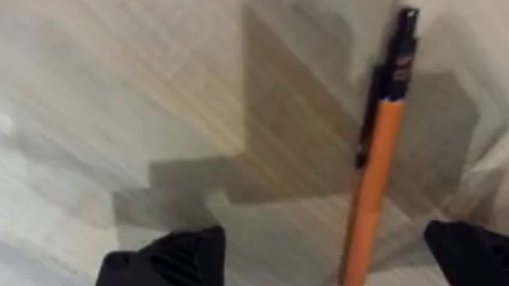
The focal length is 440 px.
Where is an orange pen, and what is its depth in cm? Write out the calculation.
Location: (392, 73)
Opposite edges: (359, 152), (392, 159)
Span in pixels = sqrt((392 - 359)^2 + (159 - 152)^2) = 34 px
True span: about 1.4 cm
Depth = focal length * true span / span in pixels = 440 * 1.4 / 34 = 18.1 cm
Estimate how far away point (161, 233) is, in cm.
20.3
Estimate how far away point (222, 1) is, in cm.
15.5
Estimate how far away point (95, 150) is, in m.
0.18
